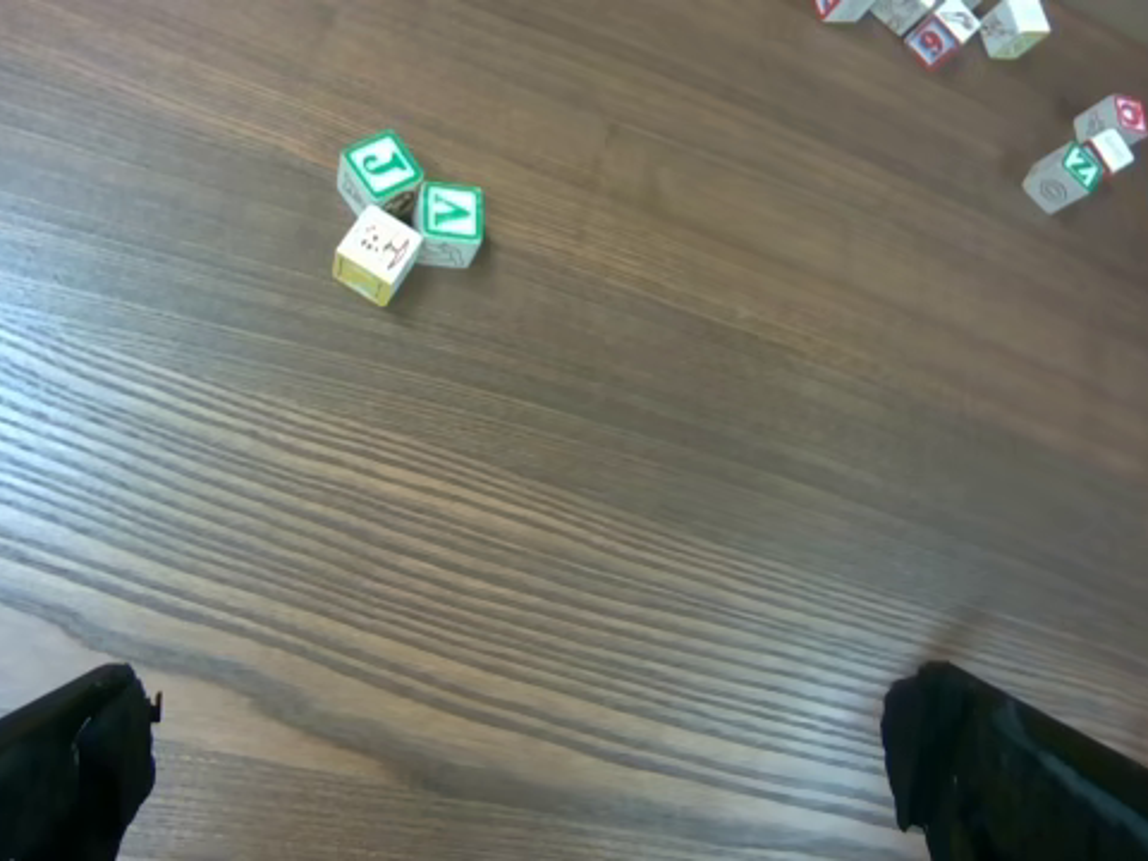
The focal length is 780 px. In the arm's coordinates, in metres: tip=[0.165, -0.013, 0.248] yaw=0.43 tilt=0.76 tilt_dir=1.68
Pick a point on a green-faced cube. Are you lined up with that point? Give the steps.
Green-faced cube: pixel (376, 171)
Spot straight below the gripper: (354, 656)
Error right in the image ≈ -0.006 m, after correcting for the viewing angle (in raw pixels, the point is right of the landing spot)
Error up in the image ≈ 0.223 m
Image right, in the arm's axes = (cos(yaw), sin(yaw)) = (cos(0.43), sin(0.43)) = (0.909, 0.417)
Image up, in the arm's axes = (-sin(yaw), cos(yaw)) = (-0.417, 0.909)
Move = error right × image right + error up × image up = -0.006 × (0.909, 0.417) + 0.223 × (-0.417, 0.909) = (-0.098, 0.200) m
New position = tip + move = (0.165, -0.013) + (-0.098, 0.200) = (0.067, 0.187) m
Distance to move = √((-0.098)² + 0.200²) = 0.223 m
Lined up (within 0.02 m)? 0.223 ≥ 0.02, so no
